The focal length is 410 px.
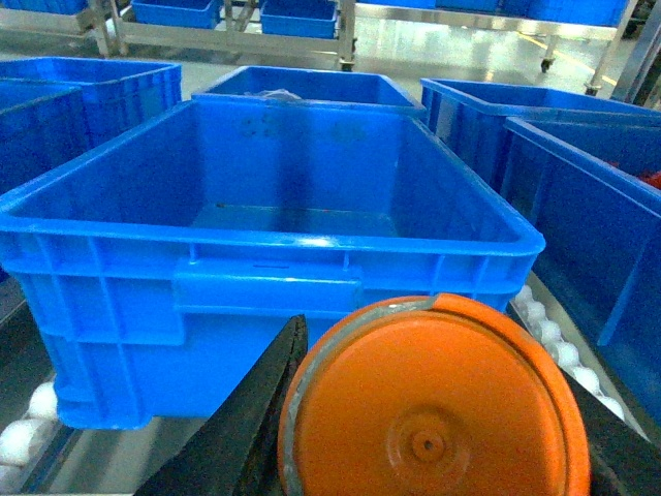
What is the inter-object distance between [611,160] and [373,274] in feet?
2.007

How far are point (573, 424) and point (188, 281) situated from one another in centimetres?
19.4

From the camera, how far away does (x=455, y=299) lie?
0.219ft

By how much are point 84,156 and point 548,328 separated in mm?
473

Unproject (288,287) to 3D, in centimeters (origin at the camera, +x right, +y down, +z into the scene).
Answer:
(-2.5, 1.6, 22.1)

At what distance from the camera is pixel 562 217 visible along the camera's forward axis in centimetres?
48.9

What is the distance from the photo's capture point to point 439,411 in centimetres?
6.2

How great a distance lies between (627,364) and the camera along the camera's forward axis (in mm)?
383

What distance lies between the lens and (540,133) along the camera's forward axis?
52.9 centimetres

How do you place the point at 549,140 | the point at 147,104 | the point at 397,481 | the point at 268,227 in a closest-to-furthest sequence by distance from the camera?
the point at 397,481 < the point at 549,140 < the point at 268,227 < the point at 147,104

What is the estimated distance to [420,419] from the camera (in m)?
0.062

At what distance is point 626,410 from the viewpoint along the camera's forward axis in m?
0.374

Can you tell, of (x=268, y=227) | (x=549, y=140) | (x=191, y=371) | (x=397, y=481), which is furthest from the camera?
(x=268, y=227)

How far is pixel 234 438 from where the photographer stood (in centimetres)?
6.3

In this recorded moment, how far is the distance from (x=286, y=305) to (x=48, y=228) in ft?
0.421

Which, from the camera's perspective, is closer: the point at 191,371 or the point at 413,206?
the point at 191,371

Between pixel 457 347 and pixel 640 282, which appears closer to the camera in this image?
pixel 457 347

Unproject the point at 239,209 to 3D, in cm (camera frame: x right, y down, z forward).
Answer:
(-14.9, -7.4, 63.7)

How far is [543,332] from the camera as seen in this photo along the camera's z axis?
449 millimetres

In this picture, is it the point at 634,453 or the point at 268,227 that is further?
the point at 268,227

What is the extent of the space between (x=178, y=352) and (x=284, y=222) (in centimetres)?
37.0

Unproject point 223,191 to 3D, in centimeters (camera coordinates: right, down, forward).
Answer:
(-17.2, -10.0, 63.3)

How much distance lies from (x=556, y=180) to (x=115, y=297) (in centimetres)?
48.8
